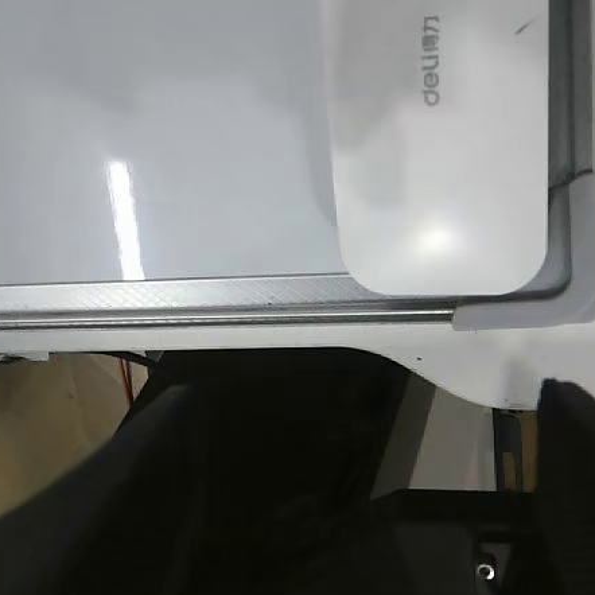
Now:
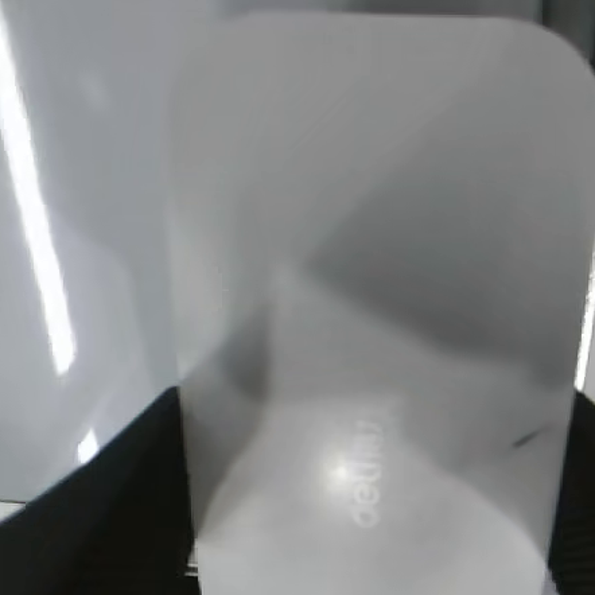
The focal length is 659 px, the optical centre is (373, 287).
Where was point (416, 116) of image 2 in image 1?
out of view
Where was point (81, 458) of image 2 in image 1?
[208, 236]
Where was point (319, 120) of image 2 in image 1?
out of view
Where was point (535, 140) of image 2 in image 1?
out of view
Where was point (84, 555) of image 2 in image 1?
on the gripper
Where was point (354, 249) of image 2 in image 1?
out of view
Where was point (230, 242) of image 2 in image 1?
out of view
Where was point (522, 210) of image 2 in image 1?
out of view
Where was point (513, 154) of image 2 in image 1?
out of view
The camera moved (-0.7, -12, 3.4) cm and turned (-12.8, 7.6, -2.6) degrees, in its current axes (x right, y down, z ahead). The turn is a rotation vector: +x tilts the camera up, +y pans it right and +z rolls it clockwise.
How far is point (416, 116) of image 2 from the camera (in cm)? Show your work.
In image 1: out of view, so can't triangulate
Depth ≈ 8.8 cm
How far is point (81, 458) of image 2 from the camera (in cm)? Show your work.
In image 1: (208, 236)
Lens distortion: small
Without the rotation = (208, 236) rotated by (12.8, -7.6, 2.6) degrees = (107, 66)
Parallax in y = 66 - 458 = -392 px
Pixels from centre = 66 - 287 = -221 px
Depth = (focal length · move down - pixels from centre · move ahead) / parallax = (659 · (-12) - (-221) · 3.4) / (-392) = (-7908 - (-751.4)) / (-392) = -7156.6 / (-392) = 18.3 cm
